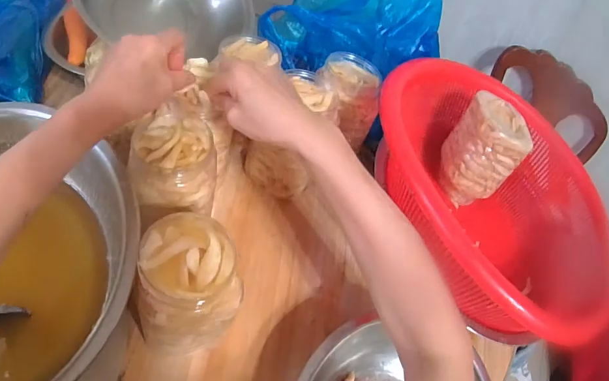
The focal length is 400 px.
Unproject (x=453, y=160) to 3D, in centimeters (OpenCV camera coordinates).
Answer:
(23.3, -5.1, 58.9)

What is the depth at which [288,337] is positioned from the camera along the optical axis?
46.0cm

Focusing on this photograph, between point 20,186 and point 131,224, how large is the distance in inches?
4.49

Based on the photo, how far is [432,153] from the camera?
69.2 cm

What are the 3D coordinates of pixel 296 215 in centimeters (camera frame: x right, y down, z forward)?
(-1.2, 3.5, 57.4)

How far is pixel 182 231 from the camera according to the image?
1.080 feet

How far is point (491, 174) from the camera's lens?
558mm

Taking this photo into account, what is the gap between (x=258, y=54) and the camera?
0.526m

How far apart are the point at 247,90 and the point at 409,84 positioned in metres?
0.262

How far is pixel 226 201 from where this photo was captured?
55.3cm

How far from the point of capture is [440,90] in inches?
23.55

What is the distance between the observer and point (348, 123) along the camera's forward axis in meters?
0.562

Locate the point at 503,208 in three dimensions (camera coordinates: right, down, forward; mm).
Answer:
(351, 18, 637)

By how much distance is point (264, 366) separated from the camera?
42.9cm
